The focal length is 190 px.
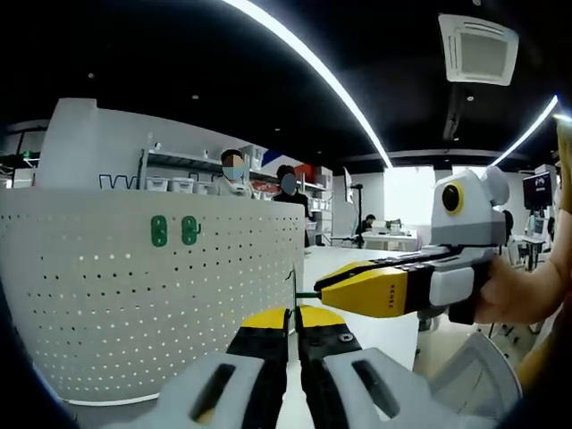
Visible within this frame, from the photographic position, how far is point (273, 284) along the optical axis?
0.421 metres

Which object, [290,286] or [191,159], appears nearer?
[290,286]

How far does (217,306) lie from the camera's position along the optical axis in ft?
0.983

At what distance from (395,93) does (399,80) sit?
1.024ft

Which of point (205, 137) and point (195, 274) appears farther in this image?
point (205, 137)

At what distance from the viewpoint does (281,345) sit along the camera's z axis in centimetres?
6.4

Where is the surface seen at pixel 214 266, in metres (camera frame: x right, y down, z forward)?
(-0.127, 0.082, 0.300)

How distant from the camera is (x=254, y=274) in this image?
0.373 m

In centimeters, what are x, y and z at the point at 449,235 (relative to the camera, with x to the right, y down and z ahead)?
(14.2, 1.5, 12.2)

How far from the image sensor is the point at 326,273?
43.15 inches

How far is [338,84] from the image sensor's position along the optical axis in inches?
65.60

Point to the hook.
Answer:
[294, 290]

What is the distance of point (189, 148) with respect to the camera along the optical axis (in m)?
2.546

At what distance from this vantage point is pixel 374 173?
514.2 cm

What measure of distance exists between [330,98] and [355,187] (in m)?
1.463

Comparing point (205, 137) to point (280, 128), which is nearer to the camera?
point (205, 137)

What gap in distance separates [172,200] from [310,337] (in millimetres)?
260

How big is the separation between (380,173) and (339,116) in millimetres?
2851
